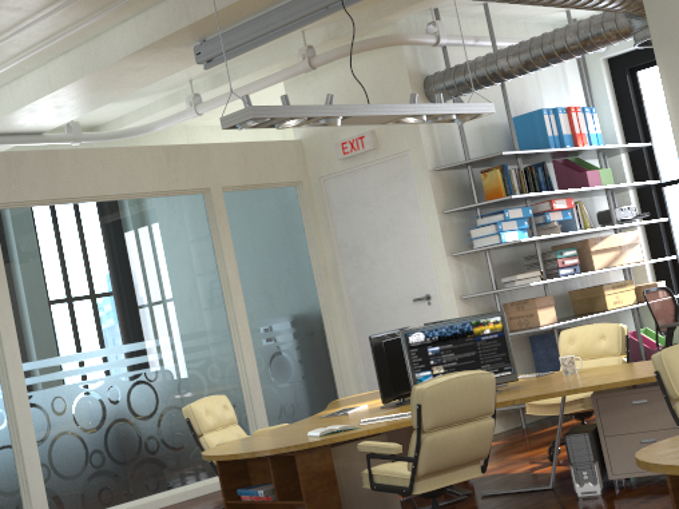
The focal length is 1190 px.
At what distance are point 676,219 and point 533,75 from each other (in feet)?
22.7

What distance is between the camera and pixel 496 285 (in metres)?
12.8

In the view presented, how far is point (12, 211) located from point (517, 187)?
17.5 feet

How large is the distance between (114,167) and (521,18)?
5.48 metres

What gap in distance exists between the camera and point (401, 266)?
1299 cm

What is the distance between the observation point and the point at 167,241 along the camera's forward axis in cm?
1188

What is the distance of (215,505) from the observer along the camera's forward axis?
34.9ft

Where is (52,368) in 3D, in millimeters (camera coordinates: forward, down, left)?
(10492, 1032, 2574)

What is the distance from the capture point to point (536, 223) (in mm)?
13243

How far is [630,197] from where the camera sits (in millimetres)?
15387

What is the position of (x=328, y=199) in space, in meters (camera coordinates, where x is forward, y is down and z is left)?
(13.52, -0.61, 0.15)

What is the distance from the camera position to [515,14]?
14.1 m

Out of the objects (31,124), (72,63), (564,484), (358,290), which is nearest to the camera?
(564,484)

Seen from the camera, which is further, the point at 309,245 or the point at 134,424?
the point at 309,245

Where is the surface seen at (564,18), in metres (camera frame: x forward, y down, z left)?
(14.98, -2.79, -2.57)

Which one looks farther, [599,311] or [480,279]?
[599,311]

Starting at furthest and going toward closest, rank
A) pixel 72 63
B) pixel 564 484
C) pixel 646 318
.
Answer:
pixel 646 318
pixel 72 63
pixel 564 484

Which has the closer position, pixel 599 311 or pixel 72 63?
pixel 72 63

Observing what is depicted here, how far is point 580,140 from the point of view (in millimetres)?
13914

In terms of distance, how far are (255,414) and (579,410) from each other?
11.9 feet

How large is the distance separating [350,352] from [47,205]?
165 inches

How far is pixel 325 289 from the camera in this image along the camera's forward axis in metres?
13.5

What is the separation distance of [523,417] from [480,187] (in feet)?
8.13
